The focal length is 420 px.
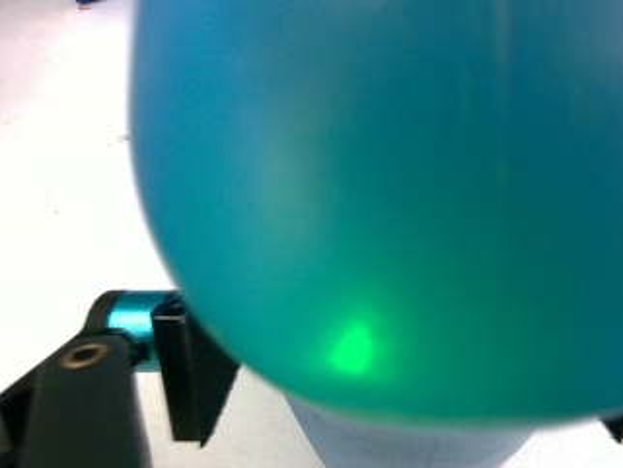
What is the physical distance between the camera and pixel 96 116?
29.7 cm

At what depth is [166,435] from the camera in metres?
0.175

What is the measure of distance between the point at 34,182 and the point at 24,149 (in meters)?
0.035

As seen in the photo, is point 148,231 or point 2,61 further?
point 2,61

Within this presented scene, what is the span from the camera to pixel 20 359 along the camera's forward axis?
20.3 cm

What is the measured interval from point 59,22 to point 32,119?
12.8 cm

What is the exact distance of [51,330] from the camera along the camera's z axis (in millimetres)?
209

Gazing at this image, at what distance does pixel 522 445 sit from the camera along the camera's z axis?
15.2 cm

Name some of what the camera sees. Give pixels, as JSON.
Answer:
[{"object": "bottle", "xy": [442, 195]}]

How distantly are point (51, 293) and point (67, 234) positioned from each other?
0.116 ft

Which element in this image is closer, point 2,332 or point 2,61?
point 2,332

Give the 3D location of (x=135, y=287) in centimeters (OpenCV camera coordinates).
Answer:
(-8.6, 2.6, 21.6)

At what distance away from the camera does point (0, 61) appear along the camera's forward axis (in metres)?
0.351

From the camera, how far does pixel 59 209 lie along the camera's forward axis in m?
0.253

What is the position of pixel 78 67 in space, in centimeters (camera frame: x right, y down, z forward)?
(-17.5, -12.6, 33.4)

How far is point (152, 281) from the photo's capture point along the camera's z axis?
0.711ft

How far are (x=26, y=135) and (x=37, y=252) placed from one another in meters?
0.104

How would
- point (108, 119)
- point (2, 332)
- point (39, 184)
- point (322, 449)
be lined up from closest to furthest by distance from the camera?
point (322, 449)
point (2, 332)
point (39, 184)
point (108, 119)
